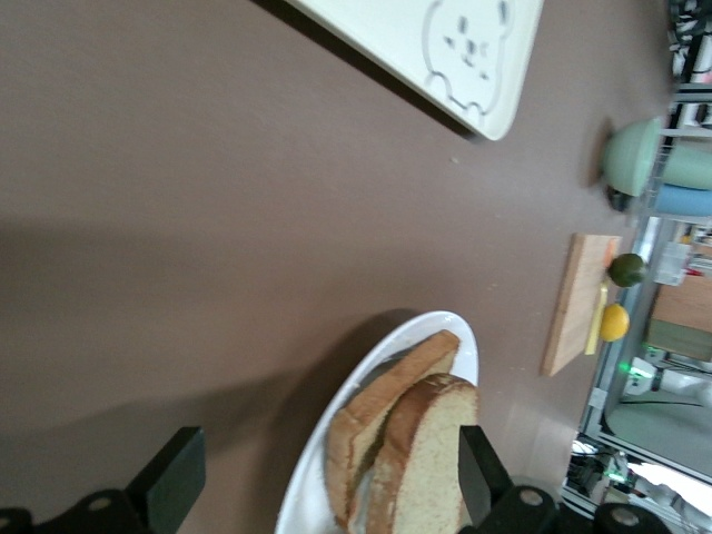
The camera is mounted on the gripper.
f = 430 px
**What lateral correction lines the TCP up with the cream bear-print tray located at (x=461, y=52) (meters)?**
About 0.078 m to the right, I think.

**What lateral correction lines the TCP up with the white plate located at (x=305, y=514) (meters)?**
About 0.021 m to the left, I think.

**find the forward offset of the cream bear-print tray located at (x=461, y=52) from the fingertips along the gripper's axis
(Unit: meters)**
0.140 m along the approach axis.

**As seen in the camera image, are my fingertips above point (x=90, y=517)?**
Yes.

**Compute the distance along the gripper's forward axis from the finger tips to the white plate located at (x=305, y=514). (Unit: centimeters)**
Looks like 7.6 cm.

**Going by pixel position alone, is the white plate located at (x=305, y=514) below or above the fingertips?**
The white plate located at (x=305, y=514) appears below the fingertips in the picture.

